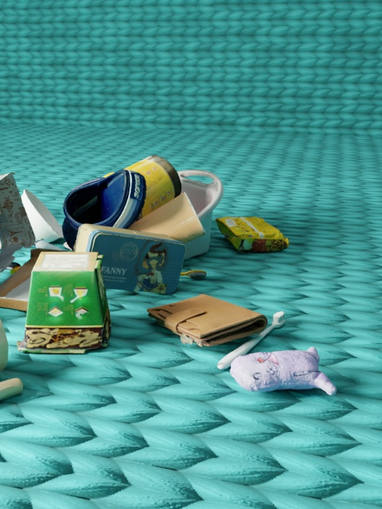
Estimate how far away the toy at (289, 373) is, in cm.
71.5
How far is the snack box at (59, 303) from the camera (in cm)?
84.1
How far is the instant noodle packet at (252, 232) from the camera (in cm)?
124.2
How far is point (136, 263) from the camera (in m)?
0.939
